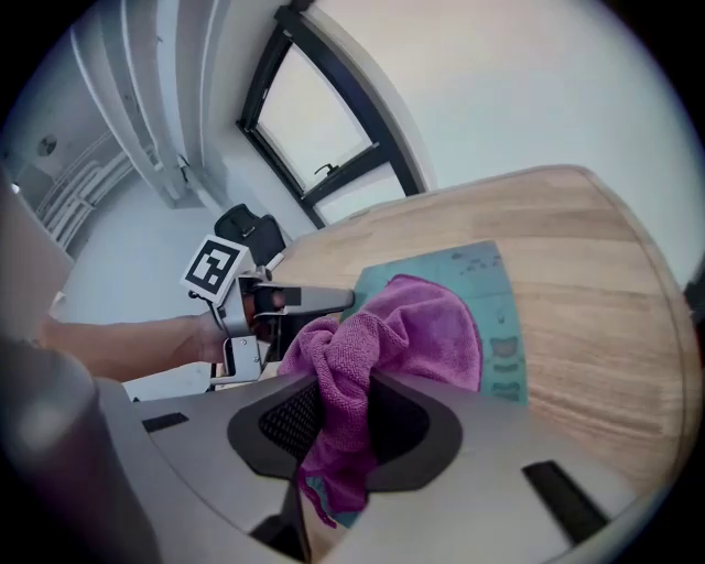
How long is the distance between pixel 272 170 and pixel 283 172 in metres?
0.10

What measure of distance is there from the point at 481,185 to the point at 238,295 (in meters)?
0.47

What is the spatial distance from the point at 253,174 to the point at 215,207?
75.7 cm

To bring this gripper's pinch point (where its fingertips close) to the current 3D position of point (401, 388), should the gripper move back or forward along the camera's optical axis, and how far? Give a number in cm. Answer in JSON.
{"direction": "back", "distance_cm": 3.2}

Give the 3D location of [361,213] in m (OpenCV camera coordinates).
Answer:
(0.046, -0.288, 0.590)

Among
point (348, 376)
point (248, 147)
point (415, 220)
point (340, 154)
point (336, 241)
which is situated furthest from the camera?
point (248, 147)

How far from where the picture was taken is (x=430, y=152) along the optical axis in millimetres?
572

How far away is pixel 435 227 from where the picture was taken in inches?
10.45

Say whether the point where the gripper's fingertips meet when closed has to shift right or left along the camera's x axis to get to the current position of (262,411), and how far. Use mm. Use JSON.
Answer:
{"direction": "left", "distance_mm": 27}

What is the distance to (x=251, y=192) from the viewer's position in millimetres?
1026

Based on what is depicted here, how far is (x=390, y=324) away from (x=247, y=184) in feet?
4.64

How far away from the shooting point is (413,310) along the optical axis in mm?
118

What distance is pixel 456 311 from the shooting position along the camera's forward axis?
0.11 metres

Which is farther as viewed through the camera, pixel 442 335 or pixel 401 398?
pixel 442 335

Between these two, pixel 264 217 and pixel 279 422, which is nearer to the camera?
pixel 279 422

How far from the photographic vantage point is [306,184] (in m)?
1.14

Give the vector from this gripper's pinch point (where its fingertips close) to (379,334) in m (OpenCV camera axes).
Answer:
(0.027, -0.023, 0.000)

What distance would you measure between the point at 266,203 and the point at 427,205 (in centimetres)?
119.7

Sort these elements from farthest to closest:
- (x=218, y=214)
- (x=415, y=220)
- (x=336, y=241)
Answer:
(x=218, y=214) → (x=336, y=241) → (x=415, y=220)

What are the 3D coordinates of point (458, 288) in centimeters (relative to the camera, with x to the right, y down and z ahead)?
(9.3, -0.1, 12.6)

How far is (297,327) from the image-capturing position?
0.21m

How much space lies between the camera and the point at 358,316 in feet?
0.36

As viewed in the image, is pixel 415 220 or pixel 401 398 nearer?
pixel 401 398

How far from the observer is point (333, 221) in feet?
4.29

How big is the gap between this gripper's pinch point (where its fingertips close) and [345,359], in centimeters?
1.8

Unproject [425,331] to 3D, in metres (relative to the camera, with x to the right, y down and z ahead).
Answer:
(0.055, 0.030, 0.112)

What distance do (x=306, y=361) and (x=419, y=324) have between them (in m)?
0.08
